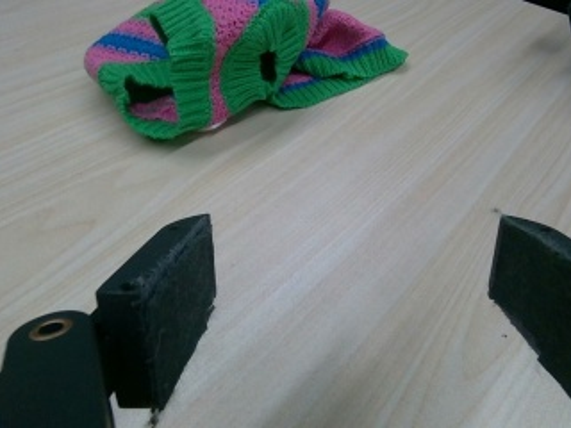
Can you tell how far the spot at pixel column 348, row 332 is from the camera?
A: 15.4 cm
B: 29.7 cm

A

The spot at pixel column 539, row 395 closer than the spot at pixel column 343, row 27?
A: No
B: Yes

B

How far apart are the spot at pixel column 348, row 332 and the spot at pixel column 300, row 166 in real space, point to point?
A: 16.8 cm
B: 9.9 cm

B

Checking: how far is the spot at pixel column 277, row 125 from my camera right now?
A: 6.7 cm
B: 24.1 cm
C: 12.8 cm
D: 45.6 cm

B

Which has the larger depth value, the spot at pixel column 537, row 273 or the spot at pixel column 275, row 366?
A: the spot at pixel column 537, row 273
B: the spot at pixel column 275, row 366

B

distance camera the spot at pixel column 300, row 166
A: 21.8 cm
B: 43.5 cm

A

